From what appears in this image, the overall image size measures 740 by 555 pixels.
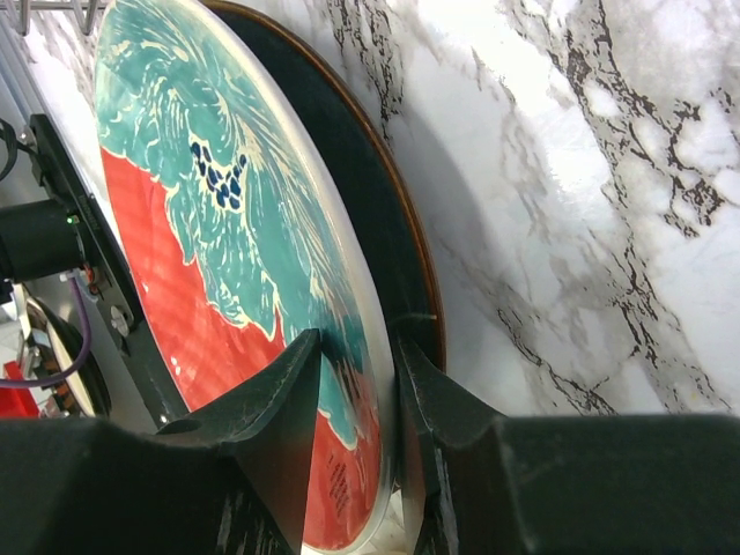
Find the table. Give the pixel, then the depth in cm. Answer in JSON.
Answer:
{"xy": [602, 139], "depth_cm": 10.9}

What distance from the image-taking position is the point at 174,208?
0.22 metres

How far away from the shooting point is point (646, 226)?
4.28 inches

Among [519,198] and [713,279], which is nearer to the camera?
[713,279]

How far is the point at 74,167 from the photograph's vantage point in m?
0.38

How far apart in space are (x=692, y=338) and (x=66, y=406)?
0.80 metres

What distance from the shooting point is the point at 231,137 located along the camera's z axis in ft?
0.52

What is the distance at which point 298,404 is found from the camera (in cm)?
10.4

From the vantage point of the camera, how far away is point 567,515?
2.9 cm

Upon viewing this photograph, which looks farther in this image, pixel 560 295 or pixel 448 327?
pixel 448 327

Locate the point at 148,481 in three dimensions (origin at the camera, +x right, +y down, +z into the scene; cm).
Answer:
(-2.2, 2.0, 4.4)

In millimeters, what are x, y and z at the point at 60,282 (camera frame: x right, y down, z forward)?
(-362, 3, 520)

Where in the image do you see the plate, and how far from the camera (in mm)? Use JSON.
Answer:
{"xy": [219, 266], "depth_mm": 205}

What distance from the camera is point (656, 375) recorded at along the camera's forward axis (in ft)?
0.39

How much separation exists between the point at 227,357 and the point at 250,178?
0.10 meters

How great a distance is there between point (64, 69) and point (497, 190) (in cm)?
34.8

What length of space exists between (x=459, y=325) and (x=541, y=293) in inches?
1.31

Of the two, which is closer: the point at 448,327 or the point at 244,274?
the point at 448,327

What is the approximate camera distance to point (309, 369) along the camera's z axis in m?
0.12
